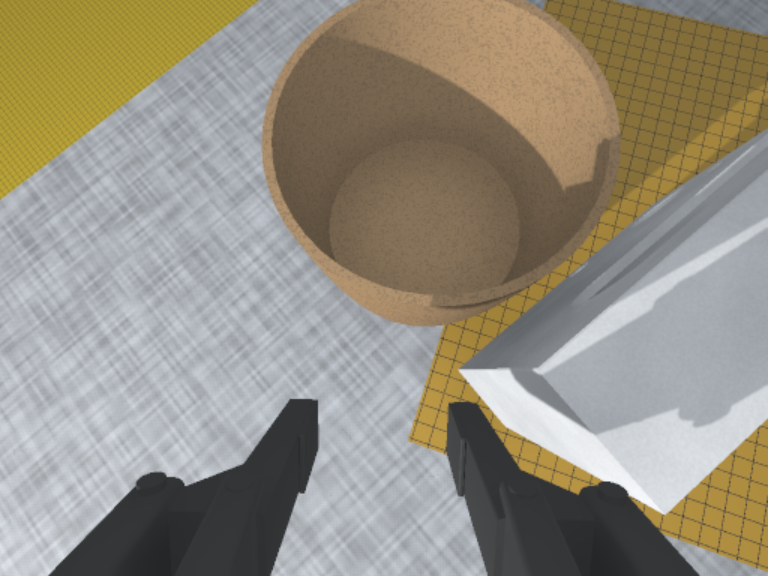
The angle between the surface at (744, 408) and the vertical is 90°.
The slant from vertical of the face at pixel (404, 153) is 90°.
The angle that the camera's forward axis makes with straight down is 12°.
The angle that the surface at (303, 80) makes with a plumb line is 0°.
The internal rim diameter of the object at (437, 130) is 12.7 cm.
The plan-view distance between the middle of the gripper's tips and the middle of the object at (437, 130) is 10.6 cm.
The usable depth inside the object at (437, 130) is 10.5 cm.
